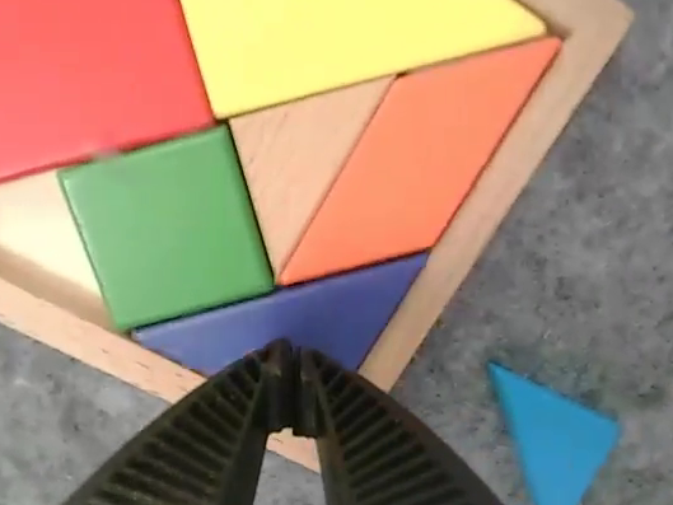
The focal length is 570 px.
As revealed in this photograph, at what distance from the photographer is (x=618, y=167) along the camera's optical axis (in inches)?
5.22

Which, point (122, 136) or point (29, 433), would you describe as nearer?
point (122, 136)

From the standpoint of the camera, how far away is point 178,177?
0.379 ft

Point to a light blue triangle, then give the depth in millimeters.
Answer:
(555, 439), 135 millimeters

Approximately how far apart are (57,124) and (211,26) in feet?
0.117

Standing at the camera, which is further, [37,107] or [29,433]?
[29,433]

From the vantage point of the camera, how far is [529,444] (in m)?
0.135

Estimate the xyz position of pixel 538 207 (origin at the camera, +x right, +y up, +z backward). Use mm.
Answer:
(47, 10, -134)

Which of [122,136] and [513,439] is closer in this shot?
[122,136]

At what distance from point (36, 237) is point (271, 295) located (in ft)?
0.173

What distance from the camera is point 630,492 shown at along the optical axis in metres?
0.149

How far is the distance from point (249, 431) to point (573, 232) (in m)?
0.087

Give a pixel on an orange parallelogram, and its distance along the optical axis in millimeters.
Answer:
[426,153], 119 millimeters

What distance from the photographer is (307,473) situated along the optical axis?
143 millimetres

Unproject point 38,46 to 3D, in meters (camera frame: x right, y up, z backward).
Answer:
(-0.057, 0.039, -0.111)

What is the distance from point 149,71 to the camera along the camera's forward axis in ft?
0.368

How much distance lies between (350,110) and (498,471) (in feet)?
0.322

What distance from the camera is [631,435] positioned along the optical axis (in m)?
0.146

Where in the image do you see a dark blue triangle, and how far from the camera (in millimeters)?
[285, 318], 125 millimeters

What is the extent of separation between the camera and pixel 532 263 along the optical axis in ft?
0.448
